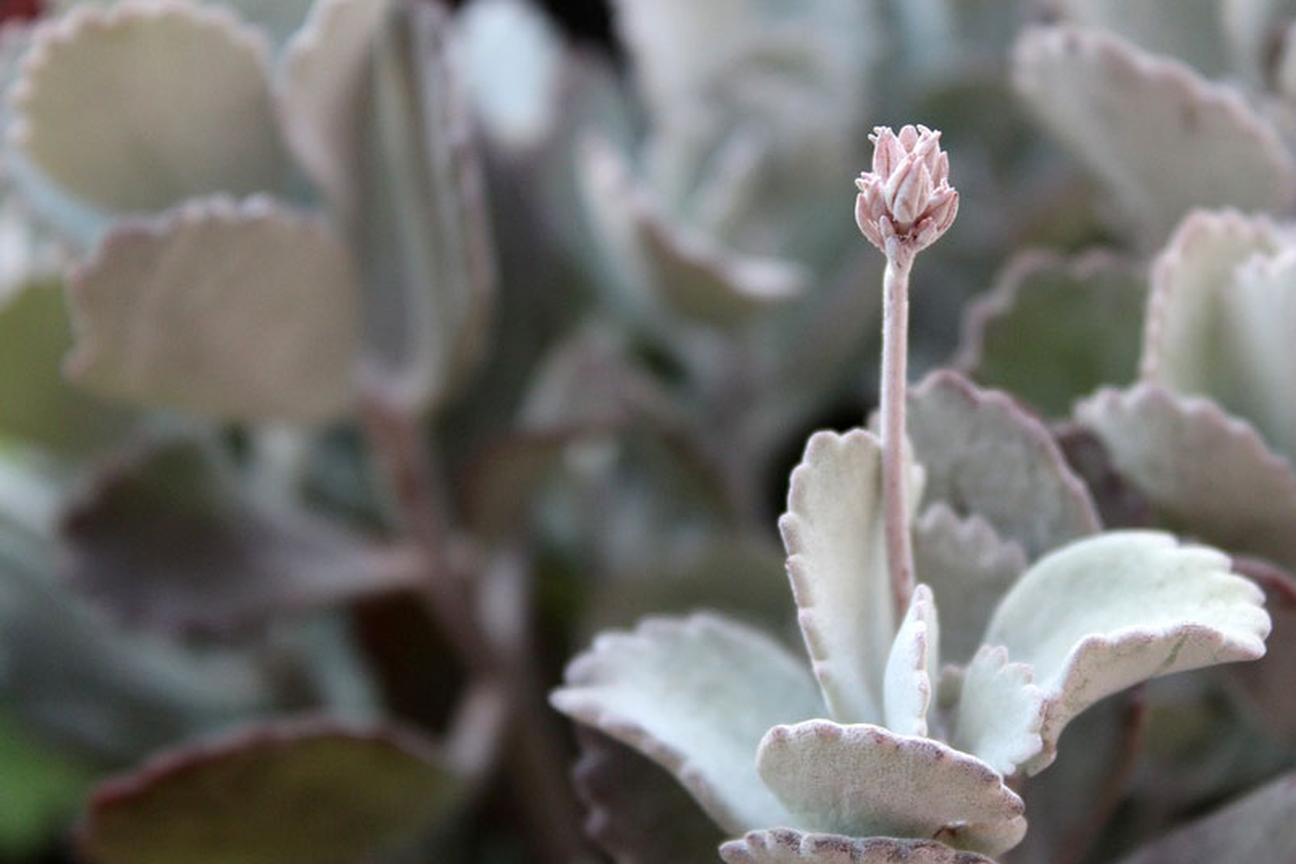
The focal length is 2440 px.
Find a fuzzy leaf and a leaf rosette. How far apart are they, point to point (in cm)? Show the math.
Fuzzy leaf: pixel (267, 805), depth ~ 42.0 cm
Leaf rosette: pixel (915, 669), depth ~ 28.8 cm
Difference across the image ~ 11.0 cm
Depth difference = 42.0 - 28.8 = 13.2 cm
Straight-line distance = sqrt(difference across the image**2 + depth difference**2) = sqrt(11.0**2 + 13.2**2) = 17.2 cm
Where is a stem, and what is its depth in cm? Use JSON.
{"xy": [897, 428], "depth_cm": 29.5}
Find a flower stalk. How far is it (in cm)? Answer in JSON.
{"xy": [900, 233], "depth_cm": 28.2}
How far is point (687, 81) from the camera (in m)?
0.507
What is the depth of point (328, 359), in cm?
43.2
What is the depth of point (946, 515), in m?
0.327
